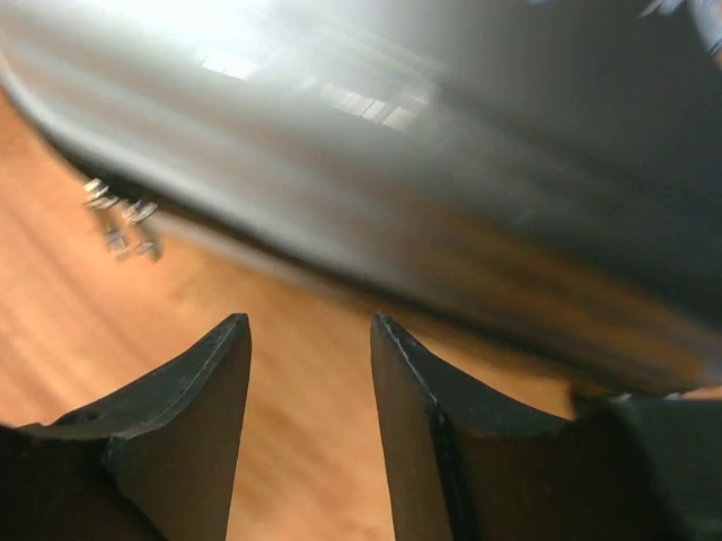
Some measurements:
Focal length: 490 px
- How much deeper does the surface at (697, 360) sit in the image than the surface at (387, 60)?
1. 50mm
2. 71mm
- 2.
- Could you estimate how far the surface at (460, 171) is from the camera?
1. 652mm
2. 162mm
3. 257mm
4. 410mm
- 2.
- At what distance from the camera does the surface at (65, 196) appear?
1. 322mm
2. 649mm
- 1.
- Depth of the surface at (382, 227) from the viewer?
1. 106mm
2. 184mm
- 2.
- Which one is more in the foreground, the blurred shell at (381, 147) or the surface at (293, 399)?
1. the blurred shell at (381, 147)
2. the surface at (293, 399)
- 1.
